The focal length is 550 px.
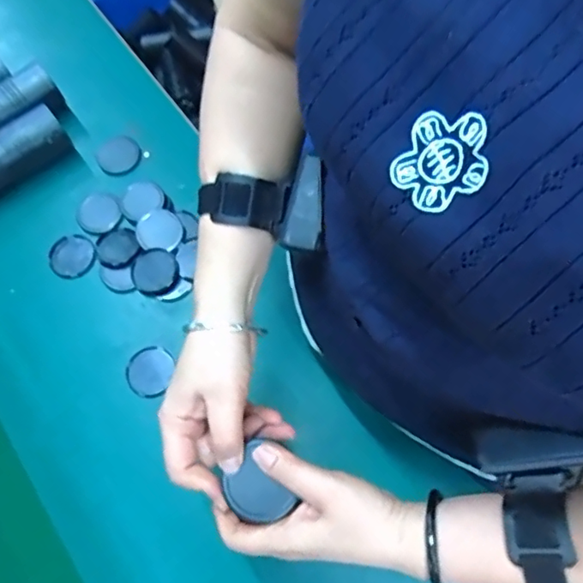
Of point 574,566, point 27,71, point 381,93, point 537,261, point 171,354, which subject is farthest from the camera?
point 27,71

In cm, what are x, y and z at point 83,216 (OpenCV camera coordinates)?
(-23.7, -8.6, 63.1)

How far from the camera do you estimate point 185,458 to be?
368 millimetres

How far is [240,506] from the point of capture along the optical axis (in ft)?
1.193

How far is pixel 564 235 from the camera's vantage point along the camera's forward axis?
6.89 inches

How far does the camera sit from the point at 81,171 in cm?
65.9

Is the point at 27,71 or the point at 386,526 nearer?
the point at 386,526

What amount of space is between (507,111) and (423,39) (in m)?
0.041

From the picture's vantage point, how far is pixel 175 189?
25.29 inches

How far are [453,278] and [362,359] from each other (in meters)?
0.191

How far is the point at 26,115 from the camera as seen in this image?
0.625 metres

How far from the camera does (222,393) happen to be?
0.367 m

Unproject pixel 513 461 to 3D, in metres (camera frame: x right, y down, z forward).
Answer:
(0.134, 0.103, 0.336)

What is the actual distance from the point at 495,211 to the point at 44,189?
1.964 feet

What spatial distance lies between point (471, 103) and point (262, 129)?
0.680 ft

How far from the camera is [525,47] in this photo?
0.181 meters

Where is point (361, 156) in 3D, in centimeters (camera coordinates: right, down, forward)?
(2.8, -5.4, 22.0)

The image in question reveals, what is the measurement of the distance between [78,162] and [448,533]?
0.567 meters

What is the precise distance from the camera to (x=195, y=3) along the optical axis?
1.400 m

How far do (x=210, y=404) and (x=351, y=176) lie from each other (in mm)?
198

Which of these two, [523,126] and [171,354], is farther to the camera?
[171,354]

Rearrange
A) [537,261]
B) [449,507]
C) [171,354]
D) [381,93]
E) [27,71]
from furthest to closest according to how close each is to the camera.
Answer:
[27,71]
[171,354]
[449,507]
[381,93]
[537,261]

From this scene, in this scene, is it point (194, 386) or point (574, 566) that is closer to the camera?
point (574, 566)
